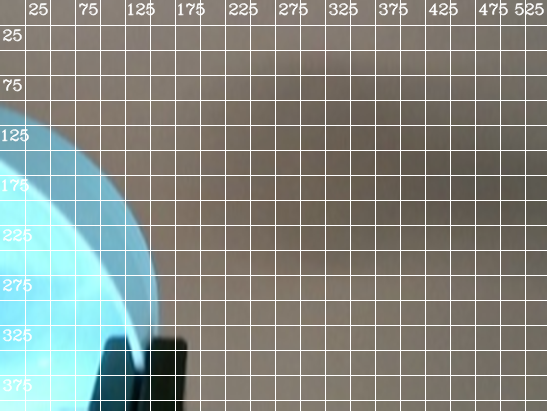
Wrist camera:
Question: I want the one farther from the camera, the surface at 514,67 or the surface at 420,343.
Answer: surface at 420,343

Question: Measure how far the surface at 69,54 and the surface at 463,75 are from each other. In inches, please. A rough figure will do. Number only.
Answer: 9

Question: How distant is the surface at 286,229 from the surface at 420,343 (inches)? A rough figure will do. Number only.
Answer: 4

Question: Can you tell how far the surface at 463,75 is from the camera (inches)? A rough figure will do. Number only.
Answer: 17

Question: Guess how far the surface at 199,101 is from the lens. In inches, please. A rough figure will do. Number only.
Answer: 17

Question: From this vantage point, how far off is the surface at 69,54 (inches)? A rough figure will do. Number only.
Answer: 17

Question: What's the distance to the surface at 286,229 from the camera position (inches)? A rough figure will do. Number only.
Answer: 19

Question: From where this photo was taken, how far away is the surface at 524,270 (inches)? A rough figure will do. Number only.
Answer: 19

